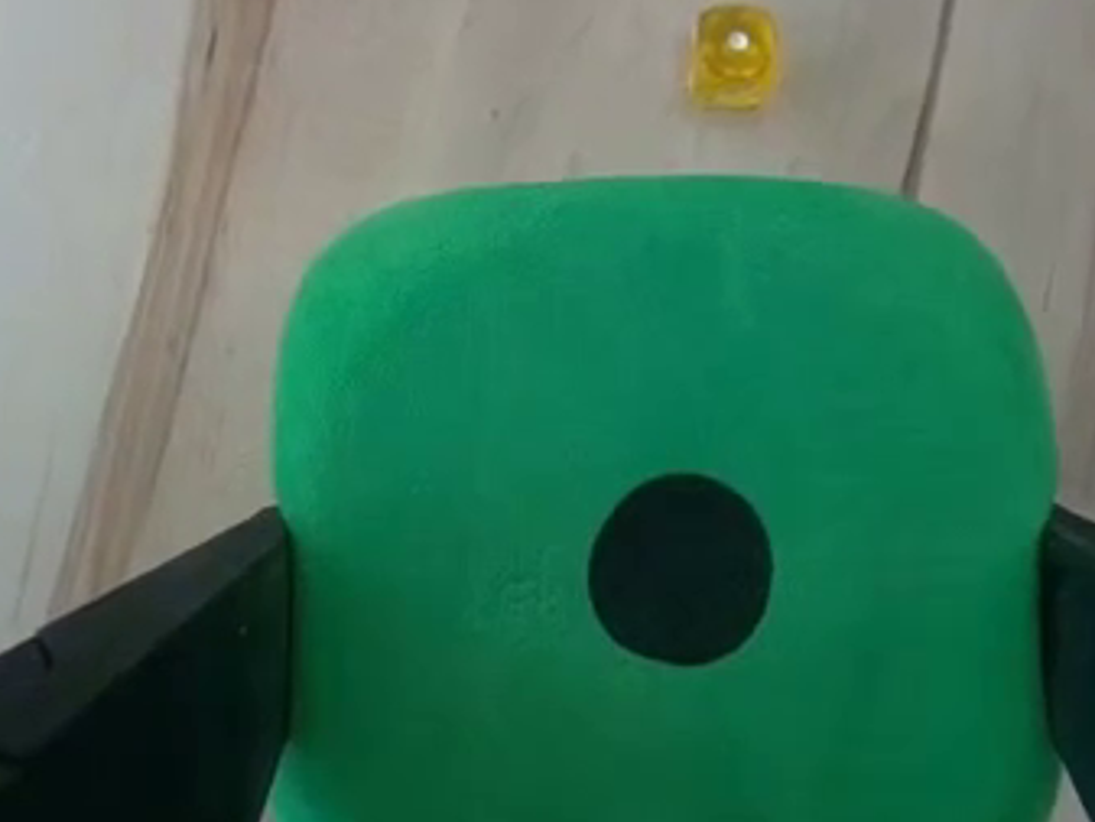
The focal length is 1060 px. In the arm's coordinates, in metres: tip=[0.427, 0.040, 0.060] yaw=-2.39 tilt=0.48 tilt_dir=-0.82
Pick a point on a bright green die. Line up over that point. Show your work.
Bright green die: at (661, 576)
Going straight down, the gripper lands at: (668, 543)
Gap right in the picture: about -0.001 m
Gap up in the picture: about -0.003 m
Picture right, in the arm's axes = (cos(yaw), sin(yaw)) = (cos(-2.39), sin(-2.39)) = (-0.731, -0.683)
Picture up, in the arm's axes = (-sin(yaw), cos(yaw)) = (0.683, -0.731)
Move = gap right * picture right + gap up * picture up = -0.001 * (-0.731, -0.683) + (-0.003) * (0.683, -0.731) = (-0.001, 0.003) m
Goal = tip + move = (0.427, 0.040) + (-0.001, 0.003) = (0.426, 0.043) m
Distance to move = sqrt((-0.001)^2 + 0.003^2) = 0.003 m
Already lined up (within 0.02 m)? 0.003 < 0.02, so yes
